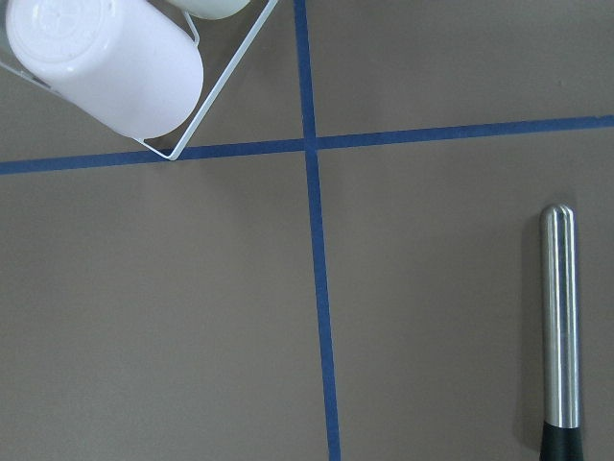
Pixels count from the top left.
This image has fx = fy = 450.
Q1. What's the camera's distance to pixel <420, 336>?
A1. 36.7 cm

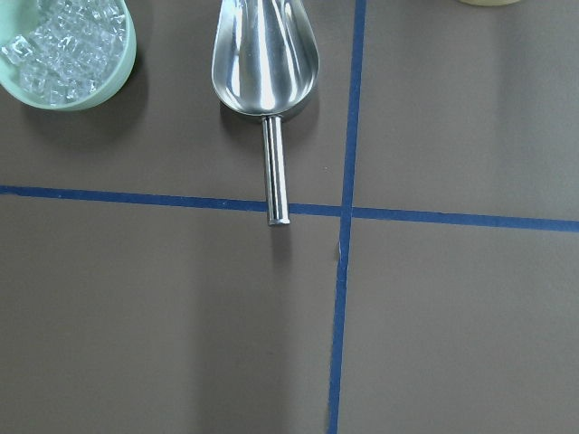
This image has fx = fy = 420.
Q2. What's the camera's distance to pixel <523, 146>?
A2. 38.6 cm

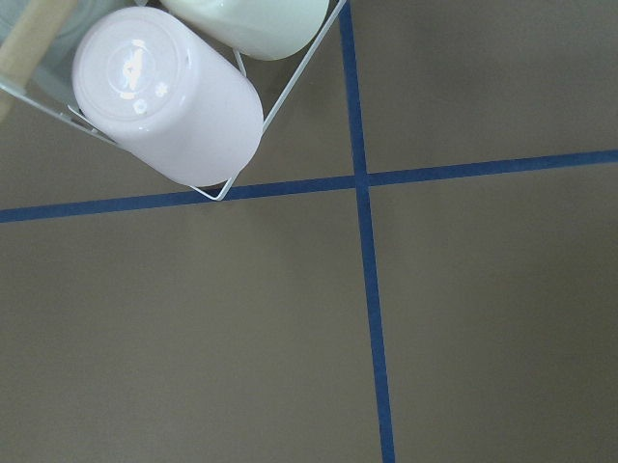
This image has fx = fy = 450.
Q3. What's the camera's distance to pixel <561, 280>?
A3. 34.9 cm

